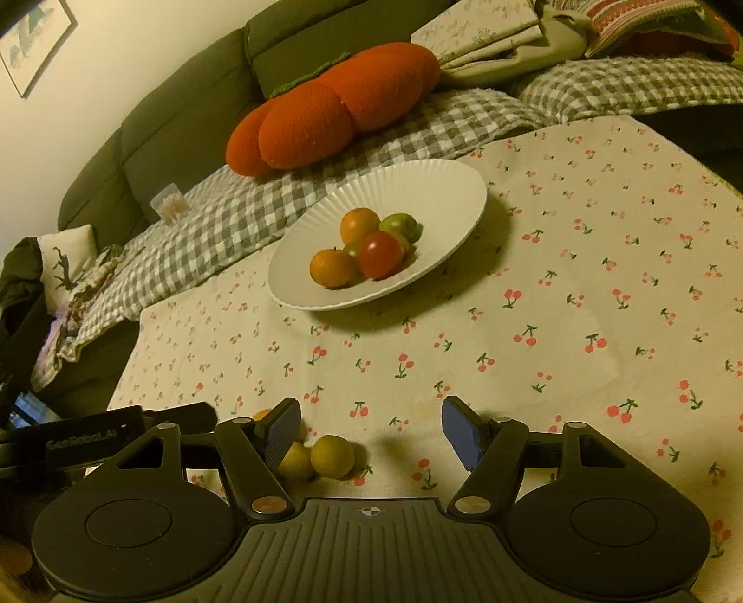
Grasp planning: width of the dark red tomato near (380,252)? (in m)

Roughly 0.037 metres

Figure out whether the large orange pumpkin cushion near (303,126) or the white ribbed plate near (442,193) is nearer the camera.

The white ribbed plate

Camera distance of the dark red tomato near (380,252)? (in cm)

Roughly 25.5 centimetres

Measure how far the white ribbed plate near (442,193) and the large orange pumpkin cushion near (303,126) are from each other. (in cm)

Roughly 19.8 centimetres

